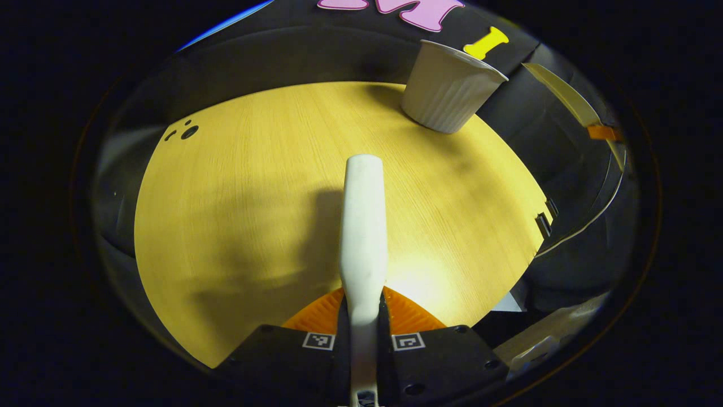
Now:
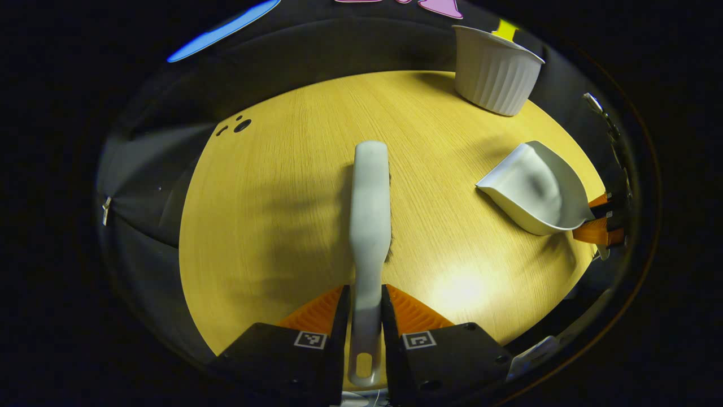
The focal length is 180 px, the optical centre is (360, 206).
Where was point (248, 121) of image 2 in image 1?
[196, 127]
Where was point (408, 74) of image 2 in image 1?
[358, 86]
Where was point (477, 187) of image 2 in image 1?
moved
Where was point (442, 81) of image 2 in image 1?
[390, 95]
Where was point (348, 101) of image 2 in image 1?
[294, 113]
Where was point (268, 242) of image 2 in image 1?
[217, 256]
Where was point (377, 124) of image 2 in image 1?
[317, 140]
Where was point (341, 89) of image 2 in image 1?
[289, 98]
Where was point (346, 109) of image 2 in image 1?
[290, 122]
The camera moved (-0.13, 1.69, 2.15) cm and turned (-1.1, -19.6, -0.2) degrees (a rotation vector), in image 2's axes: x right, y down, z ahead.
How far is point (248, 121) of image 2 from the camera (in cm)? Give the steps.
In image 1: (196, 127)
Lens distortion: too large to triangulate
Depth by eye: about 32.9 cm
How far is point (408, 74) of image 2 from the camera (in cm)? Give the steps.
In image 1: (358, 86)
Lens distortion: too large to triangulate
Depth by eye: about 34.1 cm
